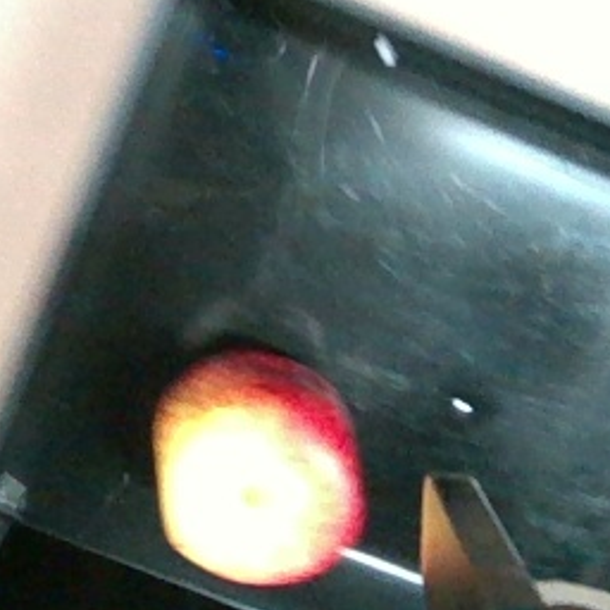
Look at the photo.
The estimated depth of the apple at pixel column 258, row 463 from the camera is 12 inches.
